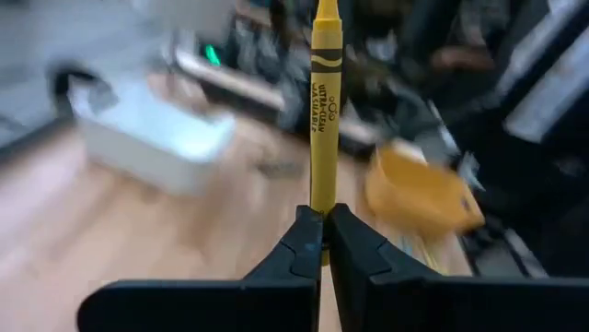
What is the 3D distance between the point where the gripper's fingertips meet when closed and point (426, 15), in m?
0.17

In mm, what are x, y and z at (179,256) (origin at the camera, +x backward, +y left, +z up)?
(-365, 144, -108)

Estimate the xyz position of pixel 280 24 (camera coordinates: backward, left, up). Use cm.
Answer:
(-26.9, 1.5, 13.0)

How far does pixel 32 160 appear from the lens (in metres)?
0.40

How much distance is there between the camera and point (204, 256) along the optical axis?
0.38 metres

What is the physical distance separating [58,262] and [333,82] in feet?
1.21

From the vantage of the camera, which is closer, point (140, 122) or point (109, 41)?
point (140, 122)

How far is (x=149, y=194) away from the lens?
0.42 m

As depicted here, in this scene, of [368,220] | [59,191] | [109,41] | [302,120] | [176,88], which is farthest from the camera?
[109,41]

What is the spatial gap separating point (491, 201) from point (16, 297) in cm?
88.7

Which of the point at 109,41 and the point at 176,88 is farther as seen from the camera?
the point at 109,41

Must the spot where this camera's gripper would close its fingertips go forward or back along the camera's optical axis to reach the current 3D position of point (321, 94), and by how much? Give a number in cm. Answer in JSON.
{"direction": "back", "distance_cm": 2.3}

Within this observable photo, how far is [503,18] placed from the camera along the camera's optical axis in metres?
0.21

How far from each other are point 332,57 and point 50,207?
417 mm

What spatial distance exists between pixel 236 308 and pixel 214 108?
26.32 inches

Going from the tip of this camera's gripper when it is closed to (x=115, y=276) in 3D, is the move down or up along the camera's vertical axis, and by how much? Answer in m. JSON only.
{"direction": "down", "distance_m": 0.098}

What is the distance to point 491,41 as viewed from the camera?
0.22 meters

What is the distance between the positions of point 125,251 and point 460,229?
537 millimetres

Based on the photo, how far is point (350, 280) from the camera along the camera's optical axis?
0.07 metres

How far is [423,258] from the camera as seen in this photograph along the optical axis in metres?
0.52

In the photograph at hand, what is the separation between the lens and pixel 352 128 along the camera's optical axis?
79.9 centimetres

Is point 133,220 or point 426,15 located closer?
point 426,15

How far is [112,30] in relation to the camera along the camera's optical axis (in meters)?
2.84

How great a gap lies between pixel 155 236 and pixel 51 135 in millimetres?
233

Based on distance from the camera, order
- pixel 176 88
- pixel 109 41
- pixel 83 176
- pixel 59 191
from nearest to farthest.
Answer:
1. pixel 59 191
2. pixel 83 176
3. pixel 176 88
4. pixel 109 41

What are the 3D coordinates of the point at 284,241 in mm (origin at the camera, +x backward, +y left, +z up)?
(-75, 3, -18)

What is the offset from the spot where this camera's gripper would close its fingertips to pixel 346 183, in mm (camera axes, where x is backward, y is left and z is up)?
(-503, -92, -13)
